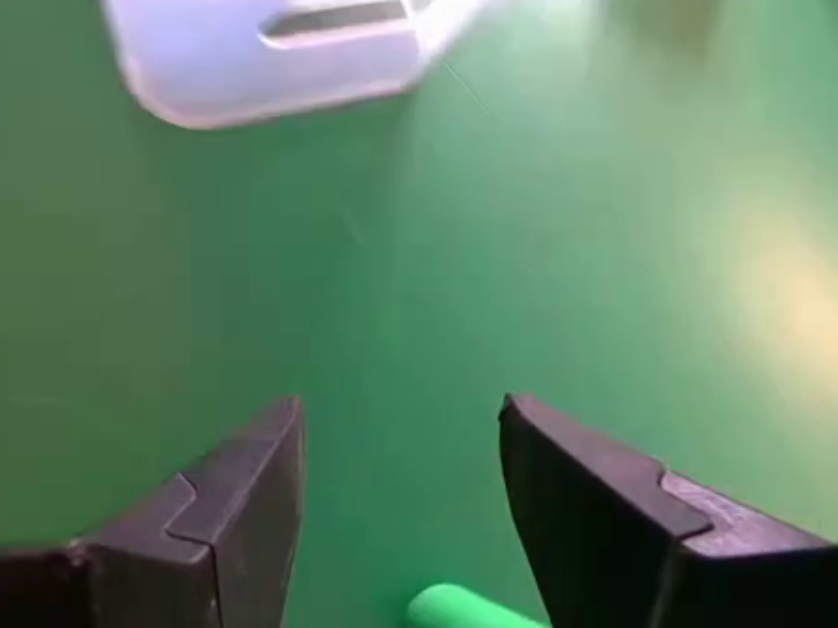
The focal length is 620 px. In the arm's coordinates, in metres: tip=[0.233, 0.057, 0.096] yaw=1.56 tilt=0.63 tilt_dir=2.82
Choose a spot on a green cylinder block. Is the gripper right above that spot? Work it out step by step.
Green cylinder block: pixel (470, 619)
Where the gripper would land: (316, 440)
Gap right in the image ~ 0.045 m
Gap up in the image ~ -0.054 m
Image right, in the arm's axes = (cos(yaw), sin(yaw)) = (cos(1.56), sin(1.56)) = (0.011, 1.000)
Image up, in the arm's axes = (-sin(yaw), cos(yaw)) = (-1.000, 0.011)
Move = gap right * image right + gap up * image up = 0.045 * (0.011, 1.000) + (-0.054) * (-1.000, 0.011) = (0.054, 0.044) m
Target = tip + move = (0.233, 0.057) + (0.054, 0.044) = (0.287, 0.101) m
Distance to move = sqrt(0.054**2 + 0.044**2) = 0.070 m
Lined up (within 0.02 m)? 0.070 >= 0.02, so no
